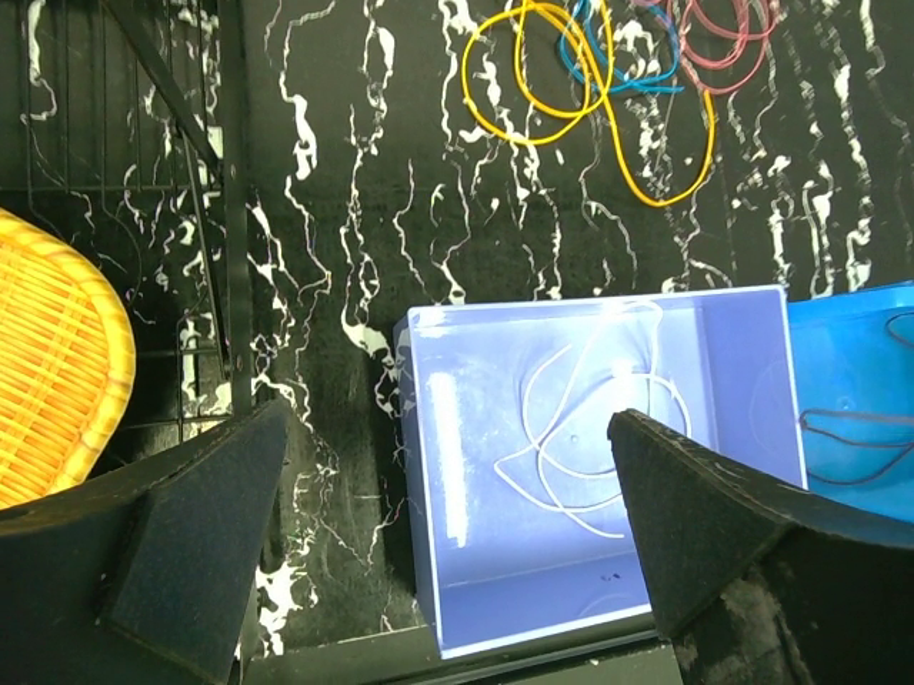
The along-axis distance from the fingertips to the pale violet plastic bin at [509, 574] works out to 1.3 in.
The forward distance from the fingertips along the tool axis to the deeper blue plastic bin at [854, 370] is 7.1 in.
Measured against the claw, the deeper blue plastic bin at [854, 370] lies right.
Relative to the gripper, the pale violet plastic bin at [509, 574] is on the right.
